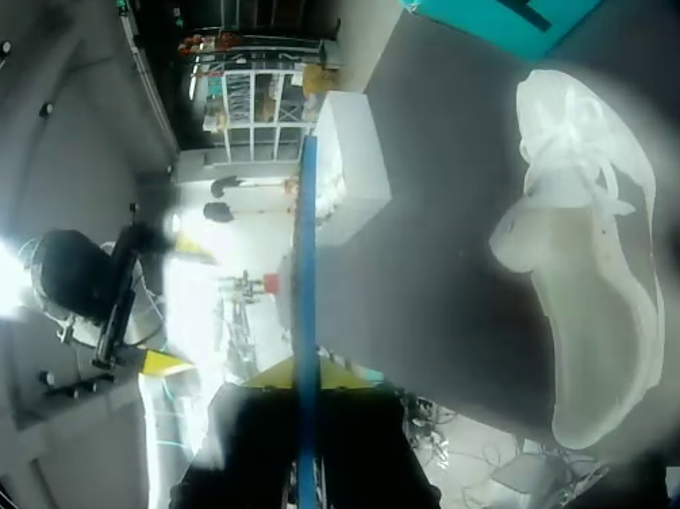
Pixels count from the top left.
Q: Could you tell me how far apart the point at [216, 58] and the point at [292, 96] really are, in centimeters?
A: Roughly 129.7 cm.
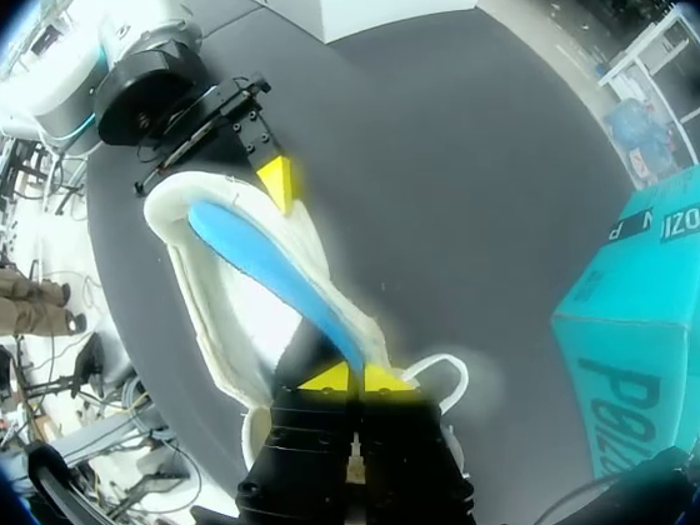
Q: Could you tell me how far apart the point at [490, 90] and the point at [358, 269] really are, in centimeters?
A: Roughly 25.8 cm.
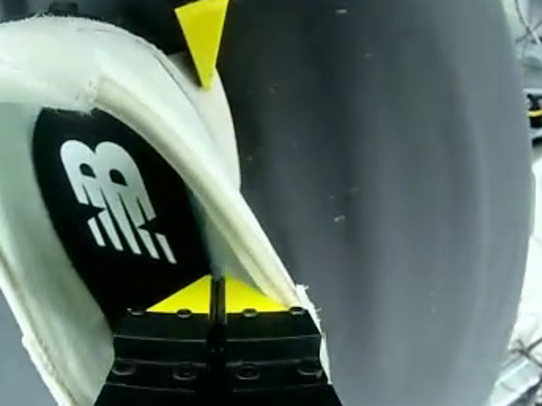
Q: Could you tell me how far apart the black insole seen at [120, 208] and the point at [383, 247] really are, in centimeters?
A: Roughly 14.0 cm.
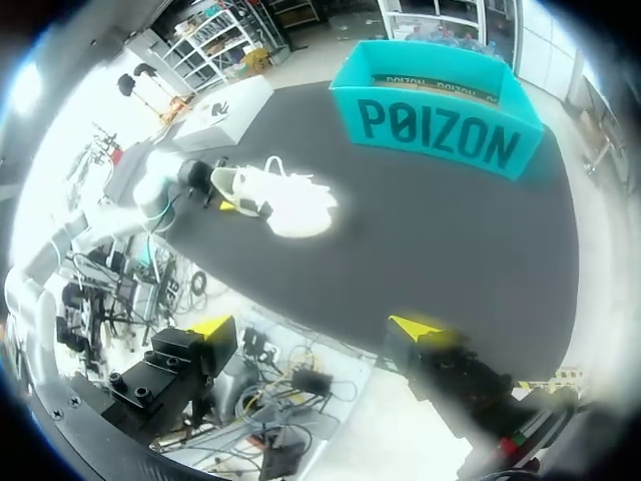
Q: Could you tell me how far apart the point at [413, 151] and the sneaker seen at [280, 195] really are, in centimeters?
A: Roughly 29.0 cm.
